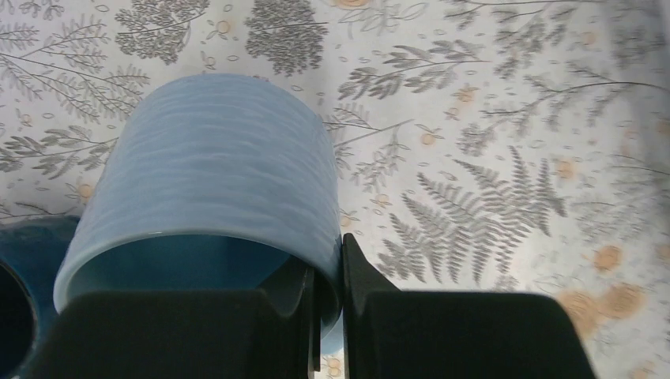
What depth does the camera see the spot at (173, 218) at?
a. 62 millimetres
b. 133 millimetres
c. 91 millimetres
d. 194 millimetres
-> c
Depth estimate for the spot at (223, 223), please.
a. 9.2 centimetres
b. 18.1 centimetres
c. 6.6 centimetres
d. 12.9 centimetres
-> a
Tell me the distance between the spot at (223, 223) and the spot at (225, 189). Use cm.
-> 1.2 centimetres
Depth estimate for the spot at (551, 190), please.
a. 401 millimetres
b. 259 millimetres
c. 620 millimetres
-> b
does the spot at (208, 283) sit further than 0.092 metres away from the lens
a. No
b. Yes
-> b
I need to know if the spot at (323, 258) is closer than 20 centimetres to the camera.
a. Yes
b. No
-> a
